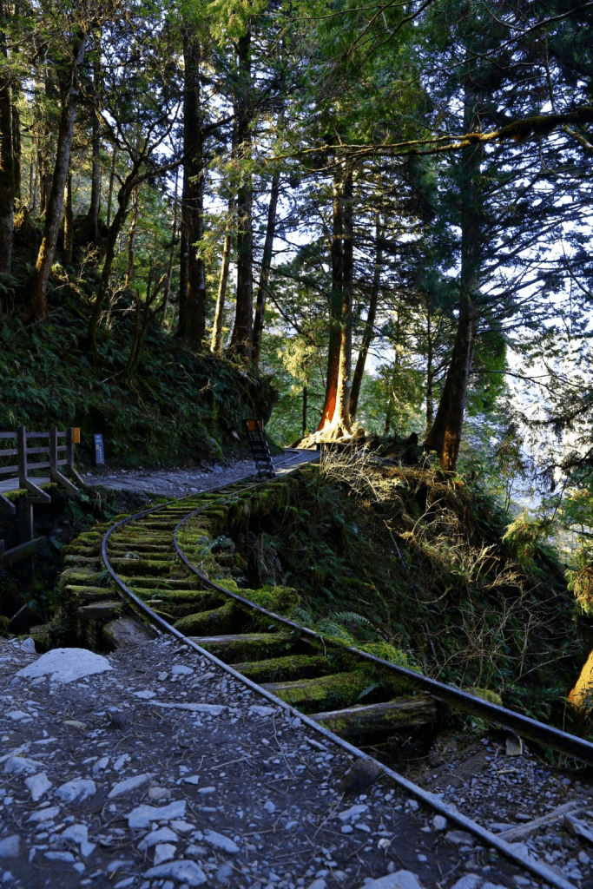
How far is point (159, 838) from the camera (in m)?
2.150
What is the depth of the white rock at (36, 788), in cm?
252.5
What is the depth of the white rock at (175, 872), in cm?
197.8
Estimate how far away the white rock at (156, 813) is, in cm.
230.5
